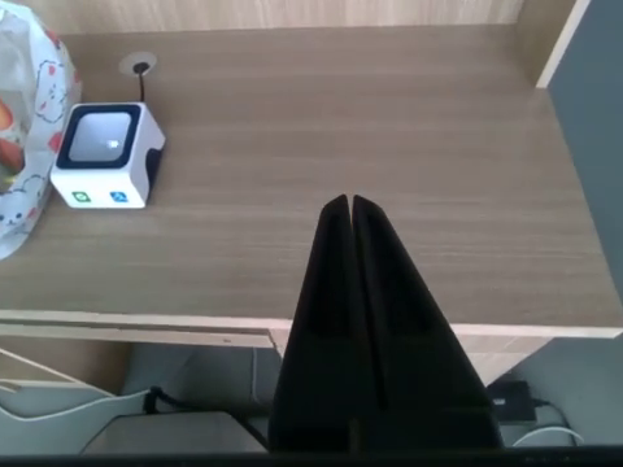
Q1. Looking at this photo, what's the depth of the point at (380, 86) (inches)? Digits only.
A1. 23.1

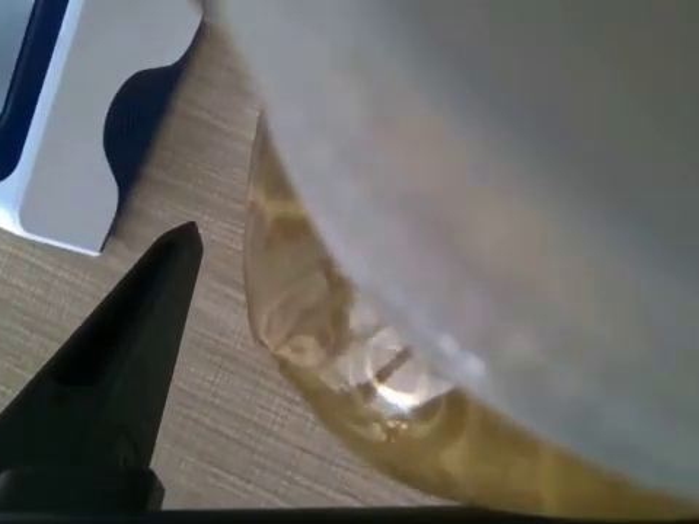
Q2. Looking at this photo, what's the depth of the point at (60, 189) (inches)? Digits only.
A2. 5.8

